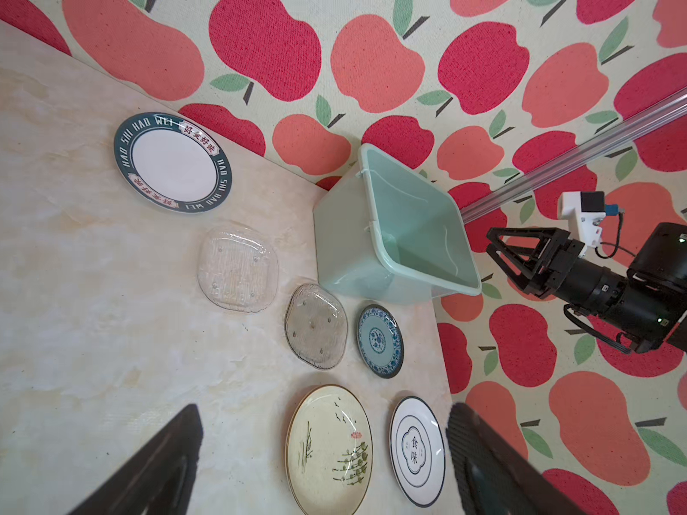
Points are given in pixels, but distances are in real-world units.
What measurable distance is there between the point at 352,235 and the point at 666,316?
405 mm

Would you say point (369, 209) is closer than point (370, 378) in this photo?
Yes

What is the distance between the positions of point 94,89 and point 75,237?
245 mm

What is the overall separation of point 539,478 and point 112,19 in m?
0.63

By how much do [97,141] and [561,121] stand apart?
0.91 meters

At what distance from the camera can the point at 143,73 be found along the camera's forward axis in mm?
464

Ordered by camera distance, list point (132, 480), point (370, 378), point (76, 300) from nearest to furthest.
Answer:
point (132, 480) < point (76, 300) < point (370, 378)

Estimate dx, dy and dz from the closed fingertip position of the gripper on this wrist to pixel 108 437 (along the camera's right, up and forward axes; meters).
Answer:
(-0.258, -0.140, 0.217)

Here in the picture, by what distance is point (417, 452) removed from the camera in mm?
626

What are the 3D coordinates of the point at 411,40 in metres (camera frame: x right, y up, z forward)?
(0.114, 0.346, 0.490)

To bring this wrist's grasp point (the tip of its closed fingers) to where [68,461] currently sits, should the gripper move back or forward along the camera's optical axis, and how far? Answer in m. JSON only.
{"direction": "forward", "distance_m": 0.190}

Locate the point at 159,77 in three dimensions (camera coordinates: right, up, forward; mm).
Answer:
(-321, 292, 475)

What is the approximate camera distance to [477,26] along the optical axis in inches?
19.17

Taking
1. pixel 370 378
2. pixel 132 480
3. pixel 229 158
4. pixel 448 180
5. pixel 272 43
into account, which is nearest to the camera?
pixel 132 480

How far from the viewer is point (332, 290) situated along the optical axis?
61.1 centimetres

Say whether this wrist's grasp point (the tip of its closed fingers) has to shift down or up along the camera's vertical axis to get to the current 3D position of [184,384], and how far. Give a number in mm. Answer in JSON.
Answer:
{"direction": "down", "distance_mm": 111}

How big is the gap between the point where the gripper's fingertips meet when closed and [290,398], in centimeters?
42.6

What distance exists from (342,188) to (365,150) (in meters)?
0.08

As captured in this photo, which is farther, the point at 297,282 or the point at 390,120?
the point at 390,120

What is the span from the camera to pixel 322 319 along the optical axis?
1.905ft

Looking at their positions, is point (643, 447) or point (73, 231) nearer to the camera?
point (73, 231)

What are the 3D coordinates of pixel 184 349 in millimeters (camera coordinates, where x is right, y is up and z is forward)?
(-224, -121, 392)

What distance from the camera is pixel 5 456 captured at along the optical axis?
0.846 ft

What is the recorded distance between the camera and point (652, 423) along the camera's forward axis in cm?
57.5

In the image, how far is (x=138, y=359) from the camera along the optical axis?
353 millimetres

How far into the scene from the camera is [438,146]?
701mm

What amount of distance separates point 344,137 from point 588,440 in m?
0.79
